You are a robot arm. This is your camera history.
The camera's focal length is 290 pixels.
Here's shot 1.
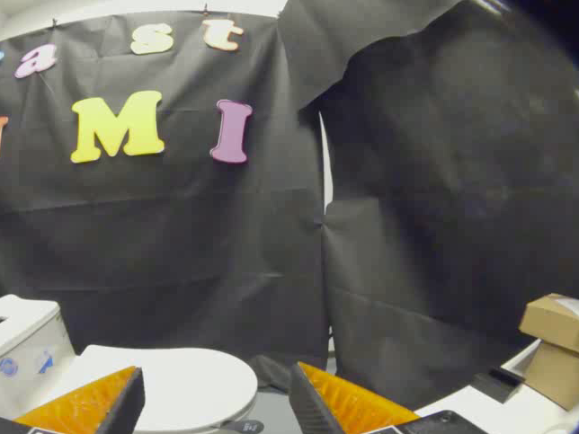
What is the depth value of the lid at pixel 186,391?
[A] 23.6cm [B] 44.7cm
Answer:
B
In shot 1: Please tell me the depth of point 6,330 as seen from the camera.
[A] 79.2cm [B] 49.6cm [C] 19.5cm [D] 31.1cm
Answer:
D
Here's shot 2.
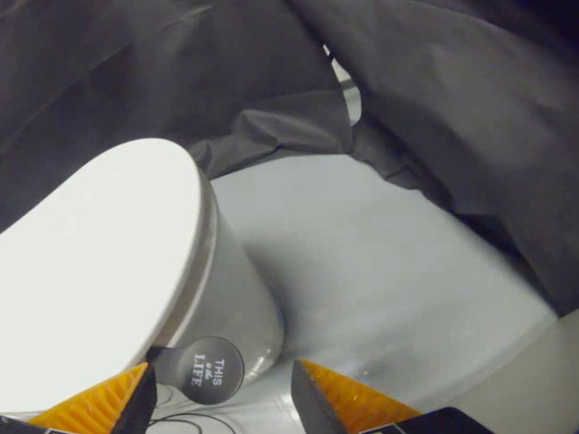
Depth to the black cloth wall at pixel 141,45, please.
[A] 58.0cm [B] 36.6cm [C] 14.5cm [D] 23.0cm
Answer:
A
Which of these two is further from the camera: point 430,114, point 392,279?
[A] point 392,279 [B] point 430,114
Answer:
A
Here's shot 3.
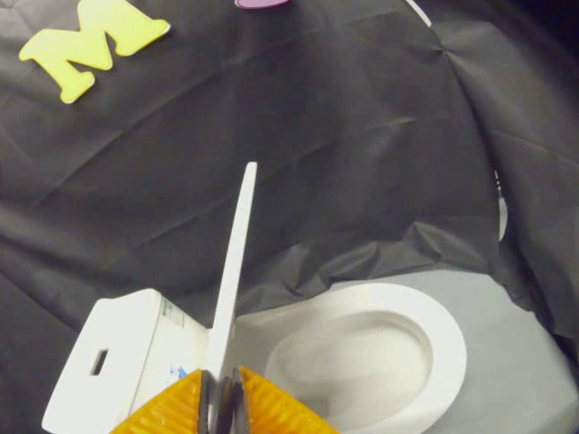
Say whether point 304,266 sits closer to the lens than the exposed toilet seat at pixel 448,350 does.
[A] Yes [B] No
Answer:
B
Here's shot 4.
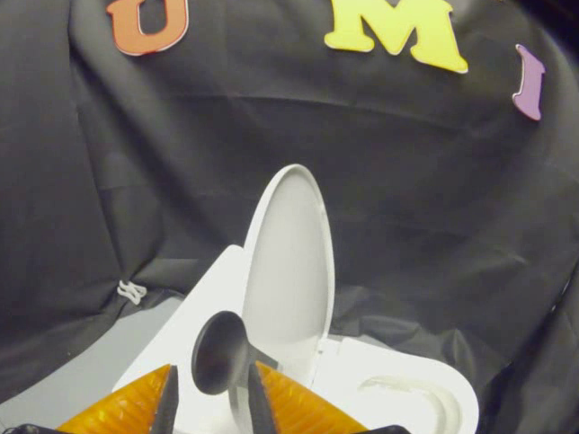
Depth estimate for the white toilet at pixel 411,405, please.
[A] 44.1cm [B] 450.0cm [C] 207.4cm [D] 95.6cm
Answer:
A
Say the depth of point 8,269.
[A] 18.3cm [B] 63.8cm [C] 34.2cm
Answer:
B
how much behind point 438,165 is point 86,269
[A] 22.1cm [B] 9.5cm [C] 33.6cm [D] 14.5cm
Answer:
D
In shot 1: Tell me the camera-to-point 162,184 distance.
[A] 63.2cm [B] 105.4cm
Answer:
B
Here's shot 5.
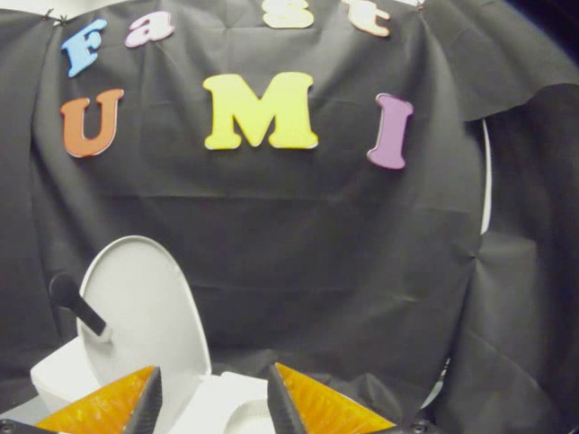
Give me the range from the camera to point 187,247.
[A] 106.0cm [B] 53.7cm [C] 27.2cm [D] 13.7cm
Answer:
A
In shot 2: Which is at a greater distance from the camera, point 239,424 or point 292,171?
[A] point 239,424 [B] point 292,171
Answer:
B
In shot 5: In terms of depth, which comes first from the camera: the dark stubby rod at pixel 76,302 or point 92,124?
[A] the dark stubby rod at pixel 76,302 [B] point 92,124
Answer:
A
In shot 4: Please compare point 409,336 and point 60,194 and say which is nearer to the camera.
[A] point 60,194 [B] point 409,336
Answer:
A
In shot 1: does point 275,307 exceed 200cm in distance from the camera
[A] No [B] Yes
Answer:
A
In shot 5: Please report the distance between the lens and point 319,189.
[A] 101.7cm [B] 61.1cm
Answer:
A
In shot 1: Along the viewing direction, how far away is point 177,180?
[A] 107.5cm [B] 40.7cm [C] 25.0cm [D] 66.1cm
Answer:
A
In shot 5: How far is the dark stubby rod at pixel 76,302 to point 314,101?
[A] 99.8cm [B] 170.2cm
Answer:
A
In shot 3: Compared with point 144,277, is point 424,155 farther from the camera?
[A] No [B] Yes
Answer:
A
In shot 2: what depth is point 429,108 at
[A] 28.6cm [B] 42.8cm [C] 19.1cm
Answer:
B
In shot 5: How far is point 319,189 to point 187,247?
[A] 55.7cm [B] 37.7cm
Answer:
A
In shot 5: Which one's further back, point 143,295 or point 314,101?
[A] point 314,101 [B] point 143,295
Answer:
A
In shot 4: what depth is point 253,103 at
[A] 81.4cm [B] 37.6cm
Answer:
A
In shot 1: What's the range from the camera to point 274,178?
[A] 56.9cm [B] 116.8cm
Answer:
B
